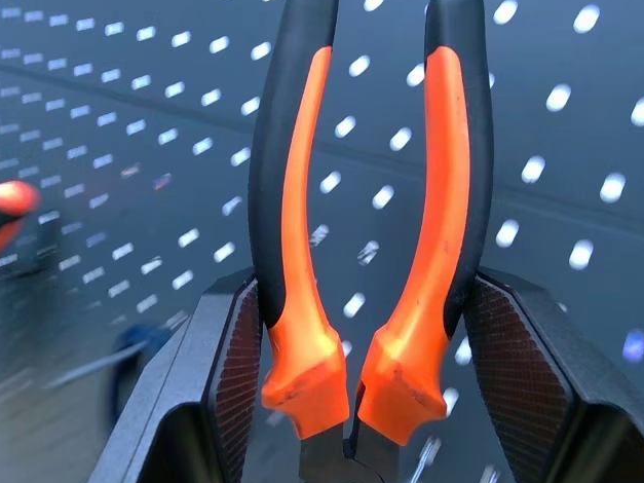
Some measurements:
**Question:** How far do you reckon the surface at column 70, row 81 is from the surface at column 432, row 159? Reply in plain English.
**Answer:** The distance separating the surface at column 70, row 81 and the surface at column 432, row 159 is roughly 23.5 centimeters.

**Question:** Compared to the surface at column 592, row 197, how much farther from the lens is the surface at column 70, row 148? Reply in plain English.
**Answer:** From the camera, the surface at column 70, row 148 is more distant than the surface at column 592, row 197 by 10.2 centimeters.

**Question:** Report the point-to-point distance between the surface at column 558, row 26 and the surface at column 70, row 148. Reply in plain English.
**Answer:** Taking depth into account, the surface at column 558, row 26 and the surface at column 70, row 148 are 24.3 centimeters apart.

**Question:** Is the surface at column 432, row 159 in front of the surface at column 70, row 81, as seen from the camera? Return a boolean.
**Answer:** True

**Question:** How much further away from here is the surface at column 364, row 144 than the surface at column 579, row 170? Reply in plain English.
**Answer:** The extra depth of the surface at column 364, row 144 over the surface at column 579, row 170 is 2.8 centimeters.

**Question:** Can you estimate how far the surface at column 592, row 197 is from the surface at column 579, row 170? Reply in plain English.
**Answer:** Between the surface at column 579, row 170 and the surface at column 592, row 197, the distance is 1.0 centimeters.

